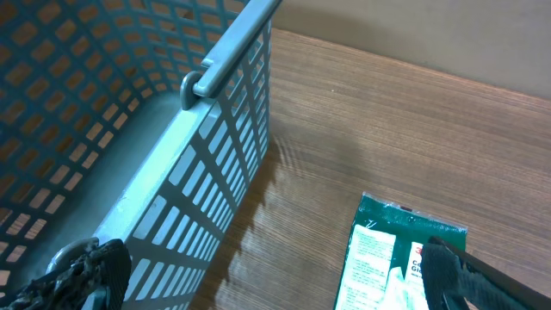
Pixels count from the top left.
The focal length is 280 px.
Direction check: does moving the basket @ (x=134, y=145) to the green packet @ (x=393, y=229) mean going left or right in the image? Format: JSON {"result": "right"}
In the camera image, is the basket @ (x=134, y=145) up or down from the green packet @ (x=393, y=229)? Format: JSON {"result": "up"}
